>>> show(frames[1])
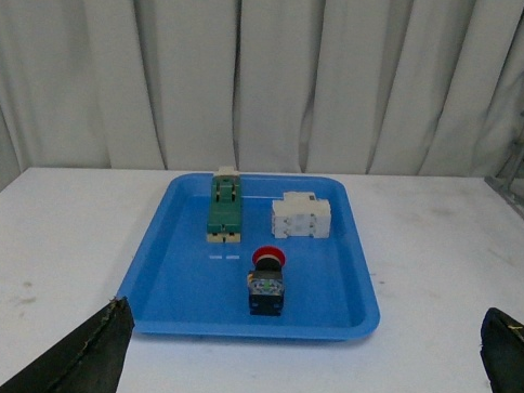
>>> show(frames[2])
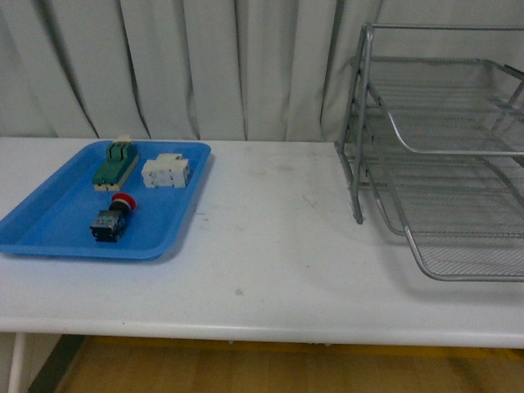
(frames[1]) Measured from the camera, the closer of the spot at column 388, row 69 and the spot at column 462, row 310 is the spot at column 462, row 310.
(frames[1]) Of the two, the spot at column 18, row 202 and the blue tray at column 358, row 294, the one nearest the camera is the blue tray at column 358, row 294.
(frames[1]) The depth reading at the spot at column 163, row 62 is 25.1 inches.
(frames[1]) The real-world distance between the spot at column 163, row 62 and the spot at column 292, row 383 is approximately 18.8 inches.
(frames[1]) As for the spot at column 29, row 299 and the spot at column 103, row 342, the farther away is the spot at column 29, row 299.
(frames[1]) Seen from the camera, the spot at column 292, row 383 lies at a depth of 15.1 inches.
